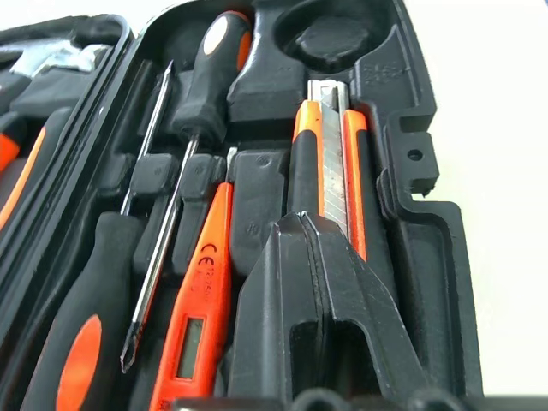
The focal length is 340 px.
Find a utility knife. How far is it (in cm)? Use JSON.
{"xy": [330, 153], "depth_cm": 12.7}
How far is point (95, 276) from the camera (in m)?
0.11
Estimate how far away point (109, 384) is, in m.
0.10
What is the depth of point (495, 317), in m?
0.10
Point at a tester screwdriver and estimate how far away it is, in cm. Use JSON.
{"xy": [199, 317], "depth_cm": 10.4}
